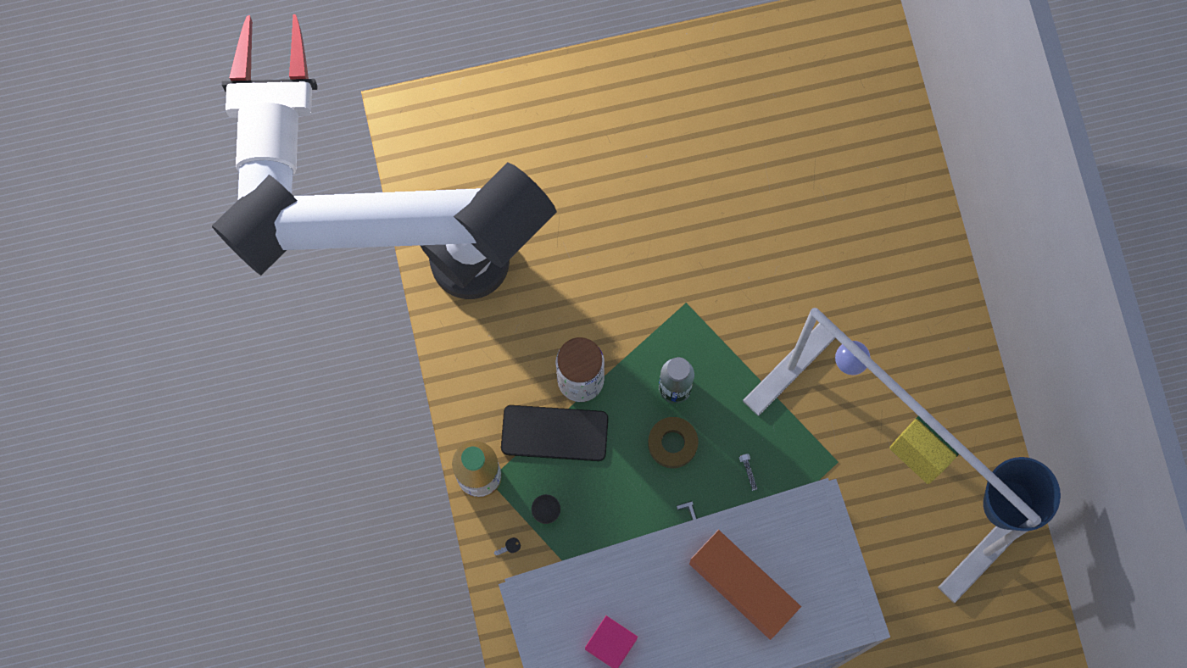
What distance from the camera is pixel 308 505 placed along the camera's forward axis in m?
3.73

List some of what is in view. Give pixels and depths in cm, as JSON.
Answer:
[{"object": "bottle", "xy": [476, 469], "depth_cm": 266.0}]

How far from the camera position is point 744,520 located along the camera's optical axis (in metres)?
2.21

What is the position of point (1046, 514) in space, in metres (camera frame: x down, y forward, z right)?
(0.219, 2.501, 0.551)

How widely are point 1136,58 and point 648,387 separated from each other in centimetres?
156.7

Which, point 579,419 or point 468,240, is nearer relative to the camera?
point 468,240

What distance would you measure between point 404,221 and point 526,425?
49.9 cm

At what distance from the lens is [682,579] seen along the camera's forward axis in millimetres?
2196

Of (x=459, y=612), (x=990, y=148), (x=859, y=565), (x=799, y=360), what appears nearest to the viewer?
(x=859, y=565)

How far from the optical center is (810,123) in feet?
9.58

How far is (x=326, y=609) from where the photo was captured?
3691 mm

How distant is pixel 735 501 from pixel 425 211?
0.67 metres

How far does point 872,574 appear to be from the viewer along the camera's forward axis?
2.78 m

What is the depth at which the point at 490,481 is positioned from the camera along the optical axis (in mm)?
2710

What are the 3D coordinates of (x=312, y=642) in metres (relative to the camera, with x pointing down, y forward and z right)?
(0.552, 3.677, -0.502)

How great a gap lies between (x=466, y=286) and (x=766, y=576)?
83.8 cm

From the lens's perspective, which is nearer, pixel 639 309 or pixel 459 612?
pixel 639 309

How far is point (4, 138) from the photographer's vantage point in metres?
3.89
